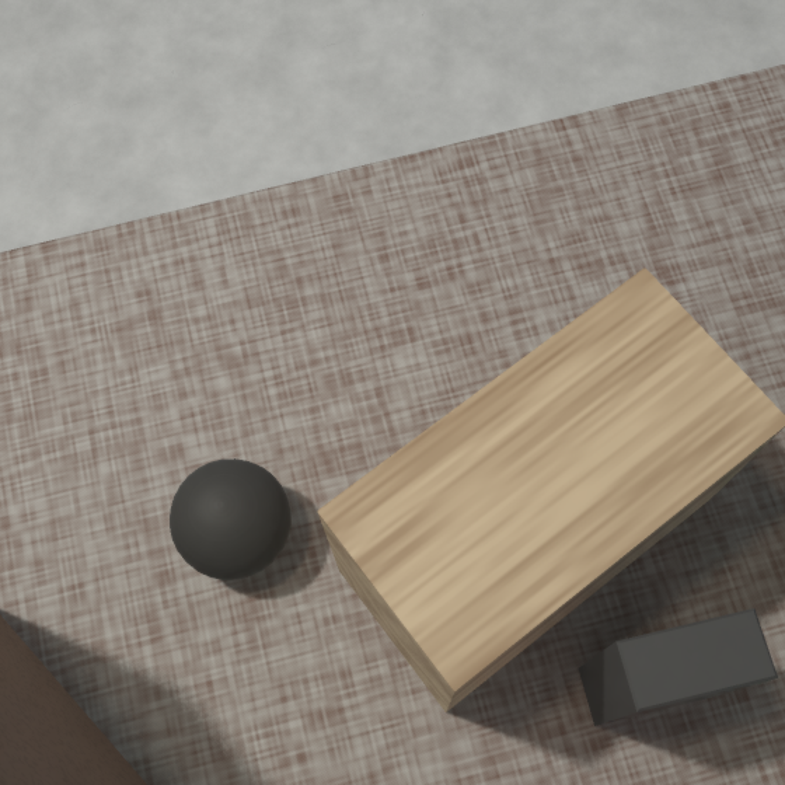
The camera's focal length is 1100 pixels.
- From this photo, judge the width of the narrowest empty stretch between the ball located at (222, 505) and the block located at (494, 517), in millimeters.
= 19
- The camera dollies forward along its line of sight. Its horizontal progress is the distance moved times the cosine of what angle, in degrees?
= 70
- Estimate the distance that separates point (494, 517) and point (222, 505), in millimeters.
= 103
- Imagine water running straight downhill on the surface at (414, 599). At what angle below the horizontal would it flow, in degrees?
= 0
